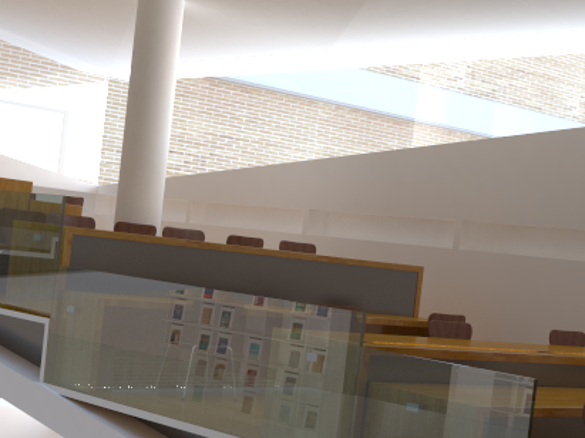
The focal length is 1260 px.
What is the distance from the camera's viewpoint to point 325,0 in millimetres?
10848

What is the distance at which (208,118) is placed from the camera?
1464 centimetres

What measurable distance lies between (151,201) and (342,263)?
9.22ft

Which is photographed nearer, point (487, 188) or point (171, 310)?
point (171, 310)

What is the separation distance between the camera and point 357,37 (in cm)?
1194

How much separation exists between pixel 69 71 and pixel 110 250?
8.18m

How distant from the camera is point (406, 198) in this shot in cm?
1162

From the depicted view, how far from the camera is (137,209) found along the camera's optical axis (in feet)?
38.9

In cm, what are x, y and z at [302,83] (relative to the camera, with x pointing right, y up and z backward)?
(11, 141, -1328)

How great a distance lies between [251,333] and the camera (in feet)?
22.2

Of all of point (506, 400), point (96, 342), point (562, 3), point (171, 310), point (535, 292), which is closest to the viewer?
point (506, 400)

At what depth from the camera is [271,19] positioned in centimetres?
1203

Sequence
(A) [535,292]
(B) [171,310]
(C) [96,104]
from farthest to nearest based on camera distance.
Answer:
1. (C) [96,104]
2. (A) [535,292]
3. (B) [171,310]

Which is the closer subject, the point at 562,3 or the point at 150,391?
the point at 150,391

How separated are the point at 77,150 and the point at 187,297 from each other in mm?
9501

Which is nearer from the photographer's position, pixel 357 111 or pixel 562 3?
pixel 562 3

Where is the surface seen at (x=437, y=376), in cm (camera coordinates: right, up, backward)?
(67, -72, -576)

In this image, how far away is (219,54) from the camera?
14.1 m

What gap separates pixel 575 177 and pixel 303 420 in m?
4.45

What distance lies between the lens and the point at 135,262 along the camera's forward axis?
8.65 meters

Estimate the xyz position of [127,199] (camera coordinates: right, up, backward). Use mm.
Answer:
(-1520, 171, -11886)

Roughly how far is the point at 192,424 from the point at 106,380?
90 centimetres

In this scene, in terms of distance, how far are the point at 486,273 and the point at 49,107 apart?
292 inches
